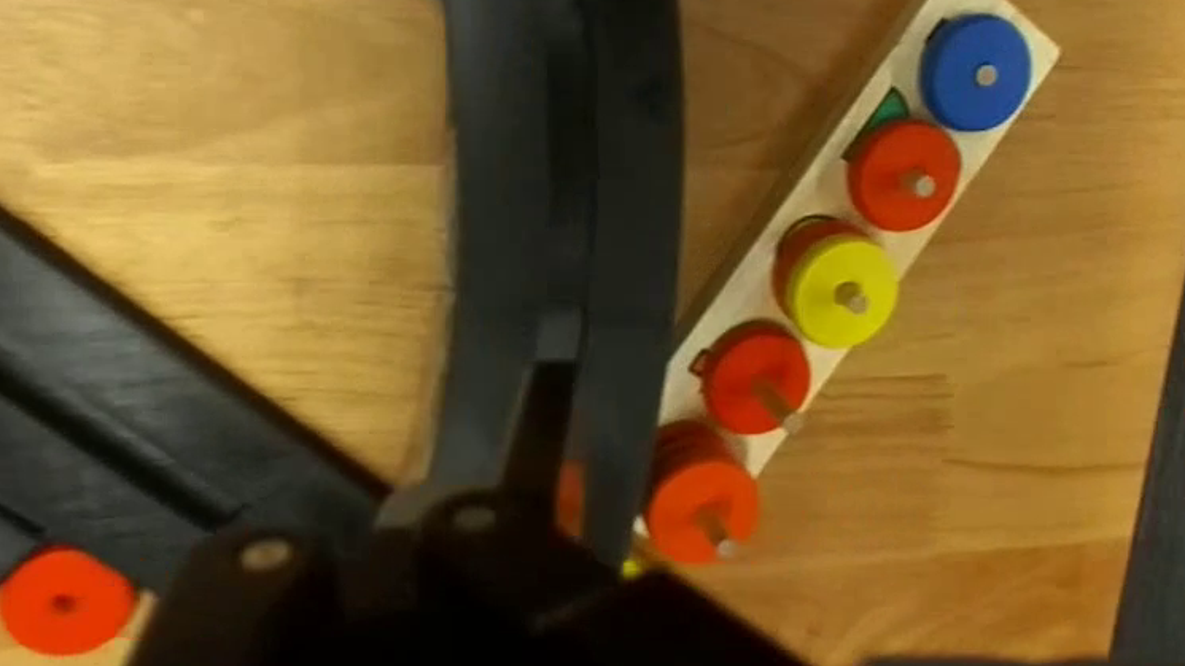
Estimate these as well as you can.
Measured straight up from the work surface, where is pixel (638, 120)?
57 mm
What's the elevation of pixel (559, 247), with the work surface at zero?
49 mm
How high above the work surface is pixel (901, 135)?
24 mm
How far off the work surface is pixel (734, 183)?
0 mm
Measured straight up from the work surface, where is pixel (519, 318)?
48 mm
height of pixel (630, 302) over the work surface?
61 mm
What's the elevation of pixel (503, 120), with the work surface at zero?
47 mm
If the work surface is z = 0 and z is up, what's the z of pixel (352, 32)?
0 mm
